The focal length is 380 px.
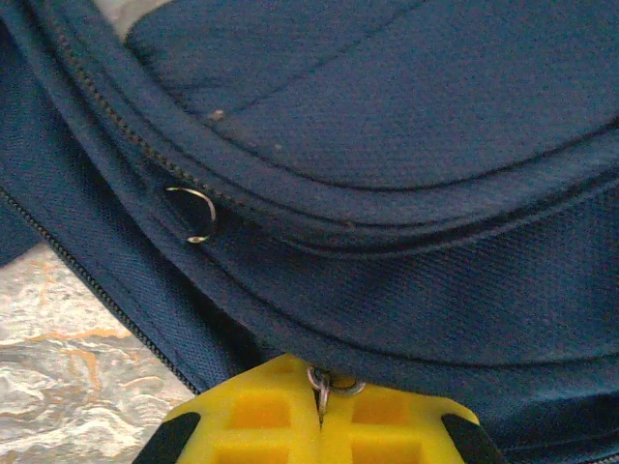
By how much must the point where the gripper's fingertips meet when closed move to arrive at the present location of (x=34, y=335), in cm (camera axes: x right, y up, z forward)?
(-11.8, -1.0, 6.7)

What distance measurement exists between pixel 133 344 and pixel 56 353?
0.032m

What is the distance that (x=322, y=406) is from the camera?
0.217ft

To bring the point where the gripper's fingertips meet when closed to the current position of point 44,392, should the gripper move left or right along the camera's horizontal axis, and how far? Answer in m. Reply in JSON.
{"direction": "left", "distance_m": 0.115}

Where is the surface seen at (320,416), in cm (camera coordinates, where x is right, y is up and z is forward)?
(0.2, -3.1, 6.4)

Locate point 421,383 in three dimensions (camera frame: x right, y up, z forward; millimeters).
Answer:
(20, -26, 65)

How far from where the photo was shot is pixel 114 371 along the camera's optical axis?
16.5cm

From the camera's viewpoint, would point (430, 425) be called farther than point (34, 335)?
No

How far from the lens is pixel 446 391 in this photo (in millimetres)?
64

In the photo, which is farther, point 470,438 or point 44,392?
point 44,392

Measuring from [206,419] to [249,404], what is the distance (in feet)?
0.036

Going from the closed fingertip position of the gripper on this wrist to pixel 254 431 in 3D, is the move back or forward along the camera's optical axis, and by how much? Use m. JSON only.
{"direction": "back", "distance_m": 0.034}

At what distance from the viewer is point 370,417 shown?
0.222ft

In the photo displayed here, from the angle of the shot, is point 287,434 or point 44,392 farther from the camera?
point 44,392

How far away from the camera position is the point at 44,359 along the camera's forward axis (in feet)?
0.527

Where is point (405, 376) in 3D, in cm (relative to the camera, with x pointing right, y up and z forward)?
(1.7, -2.5, 6.6)

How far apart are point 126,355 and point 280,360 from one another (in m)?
0.112

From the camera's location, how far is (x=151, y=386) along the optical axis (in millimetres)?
168

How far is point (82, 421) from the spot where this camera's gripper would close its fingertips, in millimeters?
131

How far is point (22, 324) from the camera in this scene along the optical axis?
0.159 m

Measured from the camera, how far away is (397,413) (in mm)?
65

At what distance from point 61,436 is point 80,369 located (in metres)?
0.030

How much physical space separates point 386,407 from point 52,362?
15.6cm

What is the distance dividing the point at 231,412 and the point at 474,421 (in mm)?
41

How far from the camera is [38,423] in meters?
0.161
